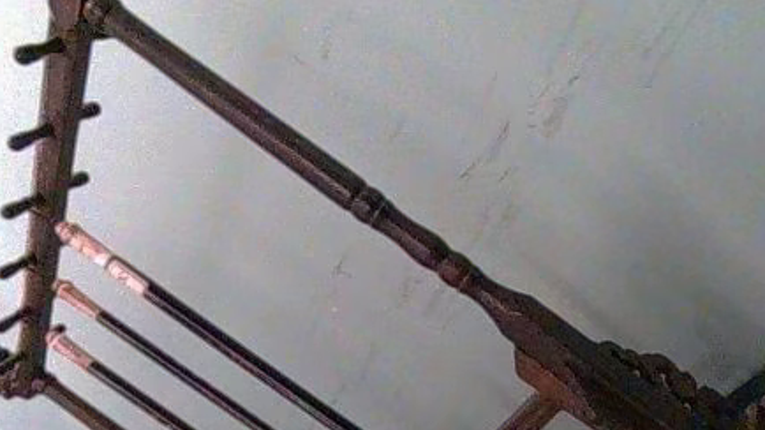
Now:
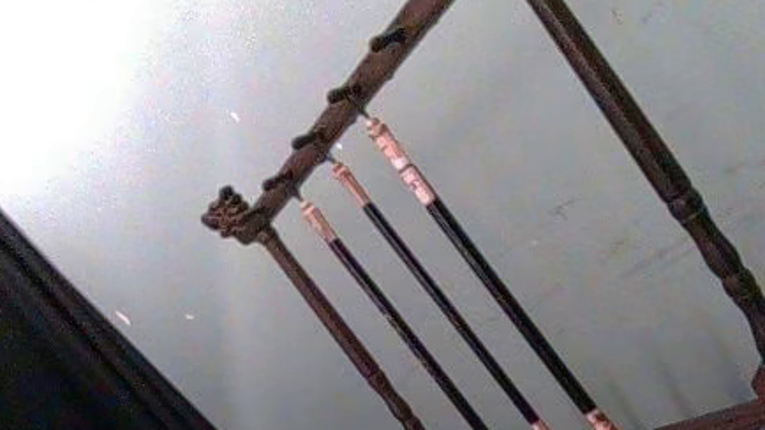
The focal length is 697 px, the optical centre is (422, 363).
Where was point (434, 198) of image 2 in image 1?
[148, 284]
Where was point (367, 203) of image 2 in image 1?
[99, 313]
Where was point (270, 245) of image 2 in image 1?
[48, 392]
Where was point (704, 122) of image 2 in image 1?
[422, 135]
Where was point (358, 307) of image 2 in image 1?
out of view
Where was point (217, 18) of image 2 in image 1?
out of view
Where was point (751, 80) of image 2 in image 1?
[442, 79]
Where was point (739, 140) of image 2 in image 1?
[459, 141]
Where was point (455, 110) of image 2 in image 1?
[208, 202]
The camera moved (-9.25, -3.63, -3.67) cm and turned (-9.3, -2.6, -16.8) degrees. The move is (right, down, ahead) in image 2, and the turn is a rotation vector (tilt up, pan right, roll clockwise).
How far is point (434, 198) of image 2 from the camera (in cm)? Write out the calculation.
In image 1: (148, 284)
Lens distortion: small
With the camera's turn undone = (148, 284) rotated by (9.3, 2.6, 16.8) degrees = (225, 96)
Disparity in x = 225 - 434 = -209 px
Pixels from centre = 225 - 422 = -197 px
Depth = (focal length · move right - pixels from centre · move ahead) / disparity = (697 · (-9.25) - (-197) · (-3.67)) / (-209) = (-6447.25 - 722.99) / (-209) = -7170.24 / (-209) = 34.3 cm
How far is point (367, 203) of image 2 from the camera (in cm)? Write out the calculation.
In image 1: (99, 313)
Lens distortion: small
With the camera's turn undone = (99, 313) rotated by (9.3, 2.6, 16.8) degrees = (171, 111)
Disparity in x = 171 - 367 = -196 px
Pixels from centre = 171 - 422 = -251 px
Depth = (focal length · move right - pixels from centre · move ahead) / disparity = (697 · (-9.25) - (-251) · (-3.67)) / (-196) = (-6447.25 - 921.17) / (-196) = -7368.42 / (-196) = 37.6 cm
